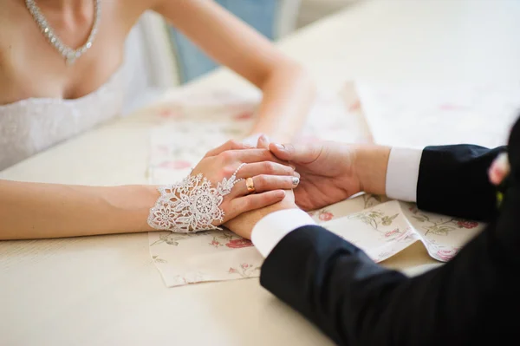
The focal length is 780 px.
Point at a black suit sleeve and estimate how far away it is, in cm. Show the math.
Position in the image: (458, 181)
Opposite edges: (419, 169), (496, 193)
Apparent size = sqrt((496 - 419)^2 + (193 - 169)^2) = 81 px
Real size: about 9.5 cm
Depth = focal length * real size / apparent size = 780 * 9.5 / 81 = 91.5 cm
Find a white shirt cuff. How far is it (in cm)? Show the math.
Position in the image: (277, 228)
Opposite edges: (253, 243), (306, 212)
Apparent size = sqrt((306 - 253)^2 + (243 - 212)^2) = 61 px
Real size: about 6.8 cm
Depth = focal length * real size / apparent size = 780 * 6.8 / 61 = 87.0 cm
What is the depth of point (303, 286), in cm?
79.2
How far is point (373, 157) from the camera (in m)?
0.99
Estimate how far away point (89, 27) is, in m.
1.22
